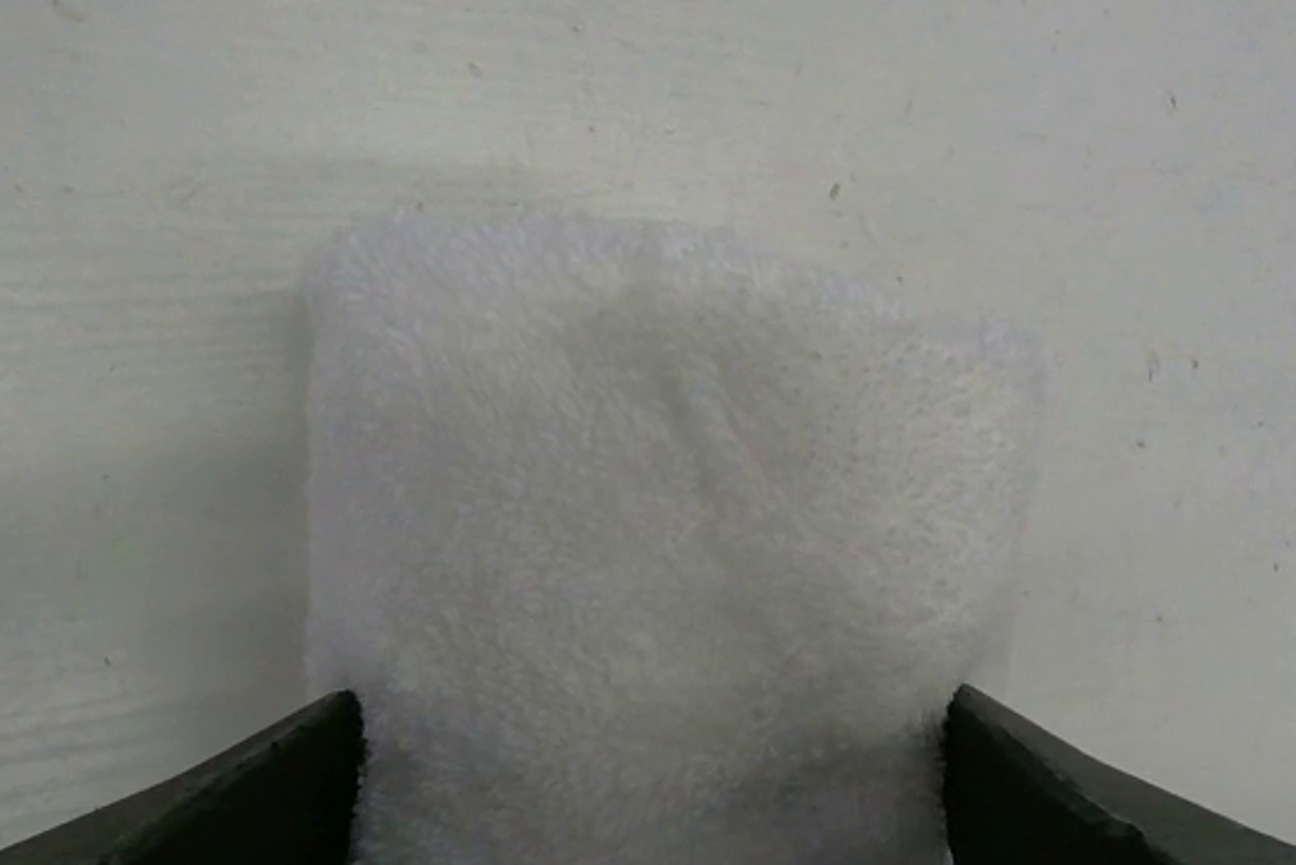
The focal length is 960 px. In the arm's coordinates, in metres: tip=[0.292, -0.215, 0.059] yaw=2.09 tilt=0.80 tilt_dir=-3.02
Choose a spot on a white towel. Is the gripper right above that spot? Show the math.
White towel: pixel (670, 503)
Where the gripper would land: (651, 704)
Gap right in the image ≈ 0.003 m
Gap up in the image ≈ 0.032 m
Image right, in the arm's axes = (cos(yaw), sin(yaw)) = (cos(2.09), sin(2.09)) = (-0.496, 0.868)
Image up, in the arm's axes = (-sin(yaw), cos(yaw)) = (-0.868, -0.496)
Move = gap right · image right + gap up · image up = 0.003 · (-0.496, 0.868) + 0.032 · (-0.868, -0.496) = (-0.029, -0.013) m
Target = tip + move = (0.292, -0.215) + (-0.029, -0.013) = (0.263, -0.228) m
Length of the move = √((-0.029)² + (-0.013)²) = 0.032 m
Lined up (within 0.02 m)? 0.032 ≥ 0.02, so no
